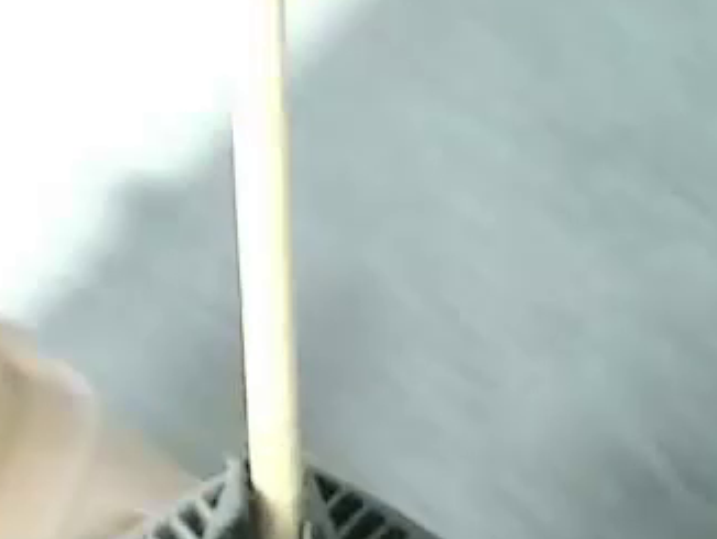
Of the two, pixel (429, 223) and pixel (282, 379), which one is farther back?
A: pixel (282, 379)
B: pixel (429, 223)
B
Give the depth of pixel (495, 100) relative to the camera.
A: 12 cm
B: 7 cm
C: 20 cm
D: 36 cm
D
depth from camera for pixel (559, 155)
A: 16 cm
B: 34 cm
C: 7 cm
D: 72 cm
B
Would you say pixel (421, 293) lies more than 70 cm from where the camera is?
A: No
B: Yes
A
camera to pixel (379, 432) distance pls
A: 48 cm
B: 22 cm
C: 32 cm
C
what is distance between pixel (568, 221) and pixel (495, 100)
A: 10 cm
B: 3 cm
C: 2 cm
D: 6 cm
D
